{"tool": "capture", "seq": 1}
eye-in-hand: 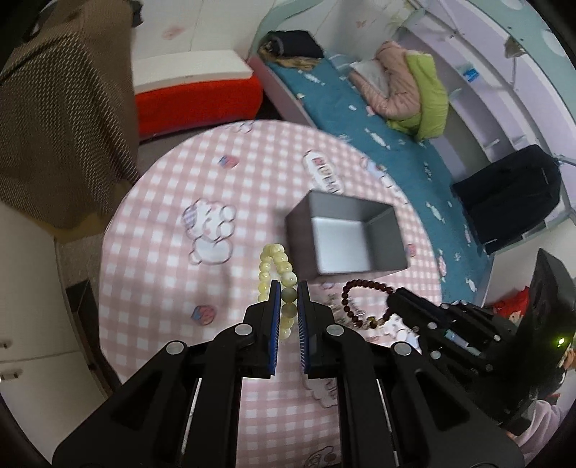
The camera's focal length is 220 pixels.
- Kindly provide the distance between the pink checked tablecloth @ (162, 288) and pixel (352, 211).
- About 0.26 m apart.
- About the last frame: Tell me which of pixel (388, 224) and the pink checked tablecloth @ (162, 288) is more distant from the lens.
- pixel (388, 224)
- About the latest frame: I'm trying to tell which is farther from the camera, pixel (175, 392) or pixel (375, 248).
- Pixel (375, 248) is further away.
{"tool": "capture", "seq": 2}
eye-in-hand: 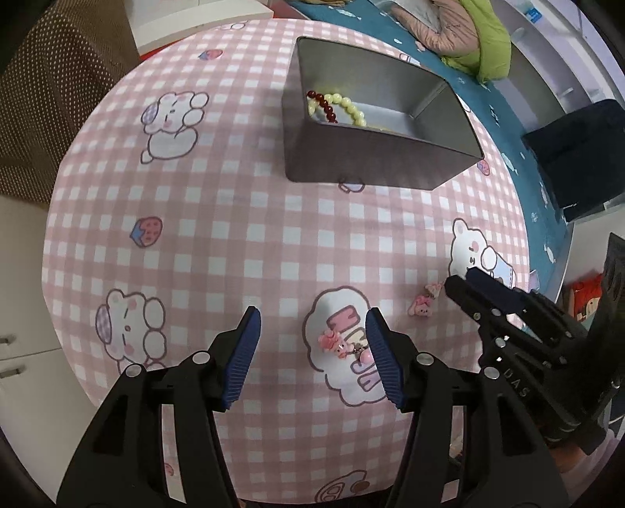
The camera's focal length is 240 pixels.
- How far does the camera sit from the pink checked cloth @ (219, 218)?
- Roughly 0.15 m.
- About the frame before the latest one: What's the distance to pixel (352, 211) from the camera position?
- The depth is 0.30 m.
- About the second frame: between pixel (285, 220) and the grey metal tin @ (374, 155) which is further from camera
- Pixel (285, 220) is deeper.
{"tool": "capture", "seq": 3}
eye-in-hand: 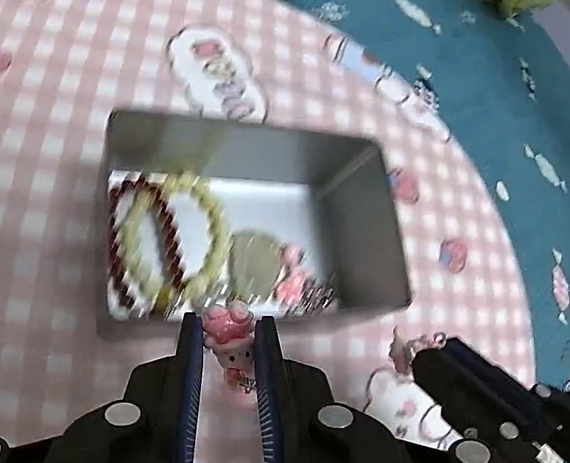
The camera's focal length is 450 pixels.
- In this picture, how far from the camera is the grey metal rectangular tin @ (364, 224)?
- It's roughly 0.26 m from the lens.
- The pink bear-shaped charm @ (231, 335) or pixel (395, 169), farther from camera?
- pixel (395, 169)
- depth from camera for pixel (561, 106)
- Its depth is about 1.19 m.
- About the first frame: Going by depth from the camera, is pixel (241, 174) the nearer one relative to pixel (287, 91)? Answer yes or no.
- yes
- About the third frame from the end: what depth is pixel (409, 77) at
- It's roughly 0.93 m from the lens.
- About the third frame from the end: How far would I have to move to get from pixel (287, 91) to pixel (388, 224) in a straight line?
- roughly 0.93 m
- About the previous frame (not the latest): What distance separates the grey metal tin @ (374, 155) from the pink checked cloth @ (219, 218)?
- I'd say 0.11 m.
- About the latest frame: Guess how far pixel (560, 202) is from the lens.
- Looks like 0.97 m.
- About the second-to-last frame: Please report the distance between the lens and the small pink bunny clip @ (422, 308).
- Close to 0.18 m.
